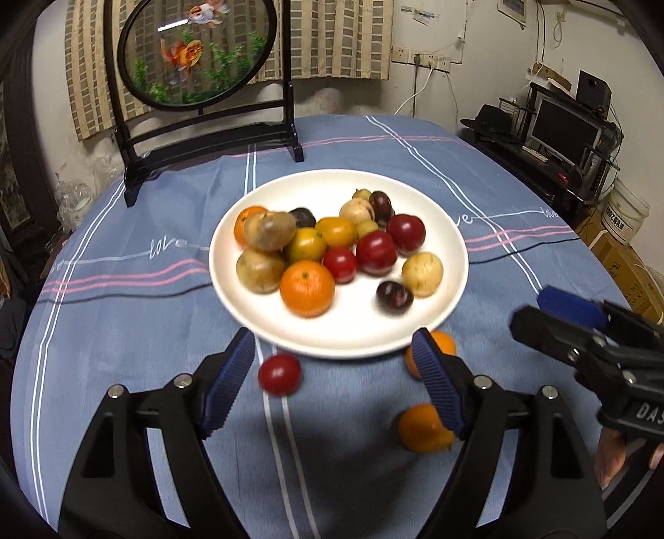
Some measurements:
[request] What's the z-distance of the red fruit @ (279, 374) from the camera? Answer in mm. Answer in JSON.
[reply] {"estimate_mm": 155}
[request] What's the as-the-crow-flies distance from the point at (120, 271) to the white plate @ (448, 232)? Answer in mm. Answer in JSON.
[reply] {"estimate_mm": 395}
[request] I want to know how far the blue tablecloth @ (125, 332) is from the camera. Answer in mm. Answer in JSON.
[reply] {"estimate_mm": 186}
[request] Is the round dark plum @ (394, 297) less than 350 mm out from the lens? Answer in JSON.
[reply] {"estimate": true}
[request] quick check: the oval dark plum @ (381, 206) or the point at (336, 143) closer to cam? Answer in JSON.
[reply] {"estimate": "oval dark plum @ (381, 206)"}
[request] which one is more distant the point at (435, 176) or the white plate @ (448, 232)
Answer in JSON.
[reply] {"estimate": "point at (435, 176)"}
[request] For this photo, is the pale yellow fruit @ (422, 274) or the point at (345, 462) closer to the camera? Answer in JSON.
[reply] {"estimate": "point at (345, 462)"}
